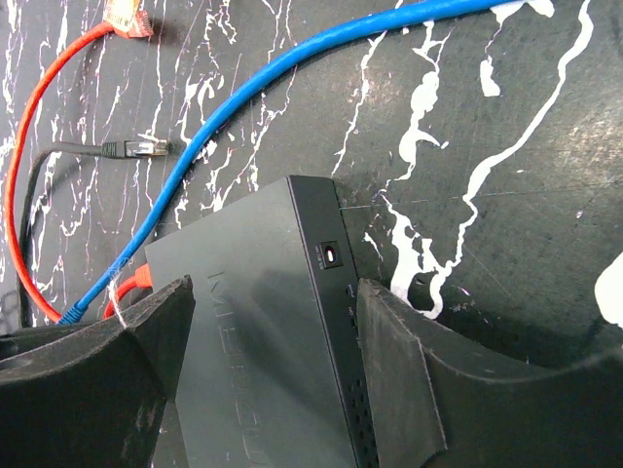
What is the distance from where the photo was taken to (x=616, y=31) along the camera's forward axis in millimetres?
105

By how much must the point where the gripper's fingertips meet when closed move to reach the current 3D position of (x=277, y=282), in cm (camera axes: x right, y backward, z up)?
(0.2, 0.1, 0.2)

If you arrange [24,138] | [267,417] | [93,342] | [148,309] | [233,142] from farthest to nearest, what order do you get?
[24,138] > [233,142] > [267,417] > [148,309] > [93,342]

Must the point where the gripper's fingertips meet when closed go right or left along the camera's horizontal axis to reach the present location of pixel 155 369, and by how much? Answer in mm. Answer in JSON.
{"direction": "left", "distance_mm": 27}

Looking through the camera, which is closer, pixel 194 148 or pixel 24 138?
pixel 194 148

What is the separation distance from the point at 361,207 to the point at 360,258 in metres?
0.019

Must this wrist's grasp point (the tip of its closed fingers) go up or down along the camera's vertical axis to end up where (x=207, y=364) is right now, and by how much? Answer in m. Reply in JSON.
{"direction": "down", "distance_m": 0.036}

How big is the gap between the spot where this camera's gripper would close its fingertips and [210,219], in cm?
4.2

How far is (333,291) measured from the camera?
144 millimetres

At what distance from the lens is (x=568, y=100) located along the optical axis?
0.369 ft

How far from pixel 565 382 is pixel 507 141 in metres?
0.096

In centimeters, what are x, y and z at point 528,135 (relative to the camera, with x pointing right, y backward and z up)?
(6.0, -11.9, 2.7)

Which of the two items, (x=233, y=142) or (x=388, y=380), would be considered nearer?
(x=388, y=380)

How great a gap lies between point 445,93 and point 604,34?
0.133ft

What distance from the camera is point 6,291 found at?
1.456 feet

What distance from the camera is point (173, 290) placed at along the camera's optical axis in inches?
5.03

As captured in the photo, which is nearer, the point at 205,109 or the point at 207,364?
the point at 207,364

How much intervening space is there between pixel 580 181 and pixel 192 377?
6.35 inches

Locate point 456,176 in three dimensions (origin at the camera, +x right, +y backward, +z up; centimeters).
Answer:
(4.4, -13.2, 1.7)

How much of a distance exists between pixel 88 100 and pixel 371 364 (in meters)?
0.272

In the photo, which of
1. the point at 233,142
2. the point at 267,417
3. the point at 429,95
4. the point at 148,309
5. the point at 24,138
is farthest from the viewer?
the point at 24,138

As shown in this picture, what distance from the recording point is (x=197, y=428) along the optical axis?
18.4cm

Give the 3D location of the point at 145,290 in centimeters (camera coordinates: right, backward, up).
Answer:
(-10.0, -25.0, -3.4)

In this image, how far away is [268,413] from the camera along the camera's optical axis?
15.5 cm

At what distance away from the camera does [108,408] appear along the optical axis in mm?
81

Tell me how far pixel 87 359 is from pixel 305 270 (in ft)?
0.252

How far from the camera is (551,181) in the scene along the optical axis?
0.116 metres
